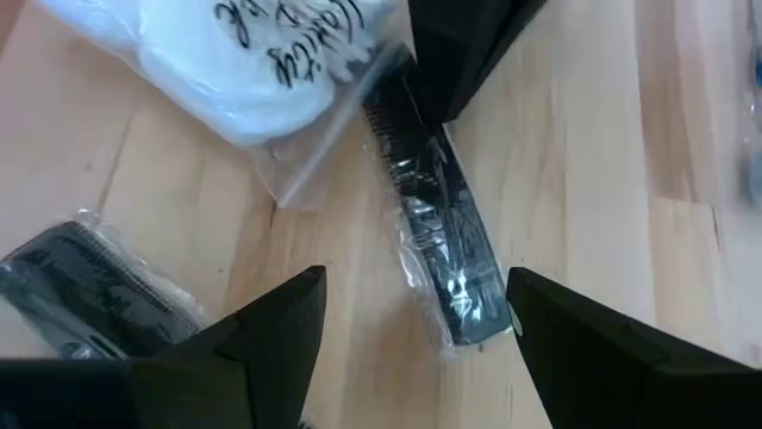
Query: Should the hand be moved left or right to match up with the white printed packet @ column 274, row 60?
Result: left
Query: How far in front of the tool tip does the white printed packet @ column 274, row 60 sit along the gripper's axis, ignoring sideways offset? Report lengths in cm. Round it. Just the number.
Result: 4
Query: Is it an upward or downward move in the gripper's image to point at the white printed packet @ column 274, row 60?
Result: up
